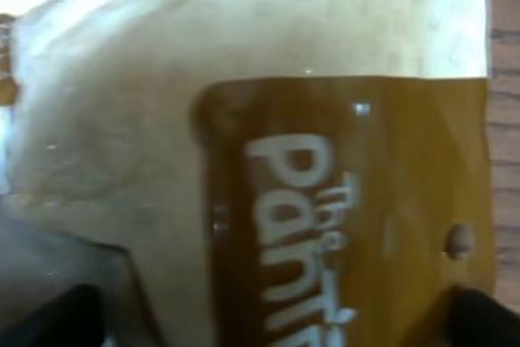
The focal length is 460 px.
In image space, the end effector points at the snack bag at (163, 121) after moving up.
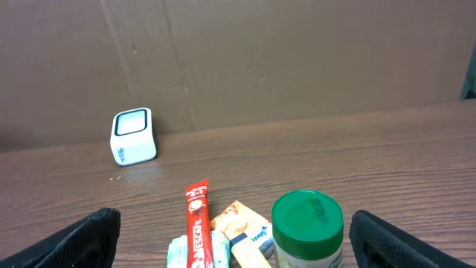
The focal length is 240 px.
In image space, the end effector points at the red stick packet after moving down.
